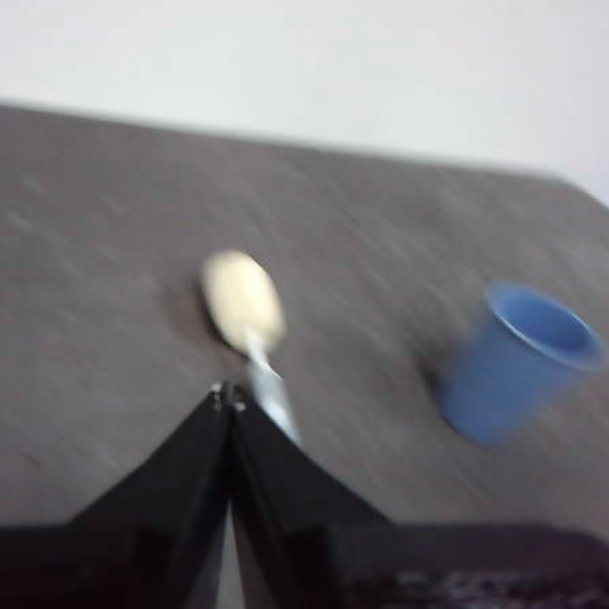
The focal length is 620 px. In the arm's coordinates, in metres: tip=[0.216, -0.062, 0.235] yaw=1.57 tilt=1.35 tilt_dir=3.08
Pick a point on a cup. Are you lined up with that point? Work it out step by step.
Cup: at (519, 360)
Spot straight below the gripper: below the picture
Offset right in the picture: about 0.250 m
Offset up in the picture: about 0.249 m
Picture right, in the arm's axes = (cos(yaw), sin(yaw)) = (cos(1.57), sin(1.57)) = (0.001, 1.000)
Picture up, in the arm's axes = (-sin(yaw), cos(yaw)) = (-1.000, 0.001)
Move = offset right * picture right + offset up * picture up = 0.250 * (0.001, 1.000) + 0.249 * (-1.000, 0.001) = (-0.249, 0.250) m
New position = tip + move = (0.216, -0.062) + (-0.249, 0.250) = (-0.033, 0.188) m
Length of the move = sqrt((-0.249)^2 + 0.250^2) = 0.353 m
Lined up (within 0.02 m)? 0.353 >= 0.02, so no
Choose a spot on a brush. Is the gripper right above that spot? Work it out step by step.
Brush: at (249, 319)
Spot straight below the gripper: below the picture
Offset right in the picture: about 0.071 m
Offset up in the picture: about 0.308 m
Picture right, in the arm's axes = (cos(yaw), sin(yaw)) = (cos(1.57), sin(1.57)) = (0.001, 1.000)
Picture up, in the arm's axes = (-sin(yaw), cos(yaw)) = (-1.000, 0.001)
Move = offset right * picture right + offset up * picture up = 0.071 * (0.001, 1.000) + 0.308 * (-1.000, 0.001) = (-0.308, 0.071) m
New position = tip + move = (0.216, -0.062) + (-0.308, 0.071) = (-0.092, 0.009) m
Length of the move = sqrt((-0.308)^2 + 0.071^2) = 0.316 m
Lined up (within 0.02 m)? 0.316 >= 0.02, so no
